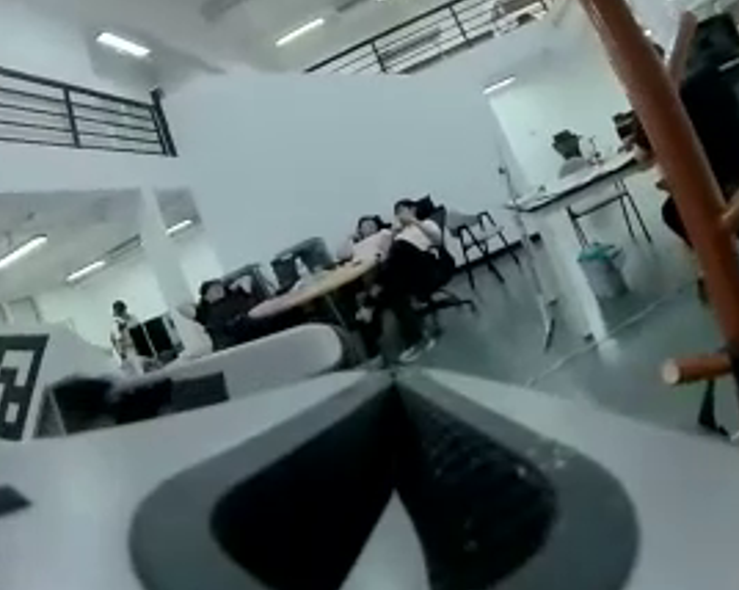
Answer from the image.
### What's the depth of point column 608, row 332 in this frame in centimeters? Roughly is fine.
It's 218 cm away.

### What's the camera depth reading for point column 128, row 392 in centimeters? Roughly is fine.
It's roughly 19 cm from the lens.

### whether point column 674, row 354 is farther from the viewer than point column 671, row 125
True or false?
True.

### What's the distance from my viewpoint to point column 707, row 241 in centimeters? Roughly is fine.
It's about 26 cm away.

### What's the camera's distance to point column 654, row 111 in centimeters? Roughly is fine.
The camera is 24 cm from point column 654, row 111.

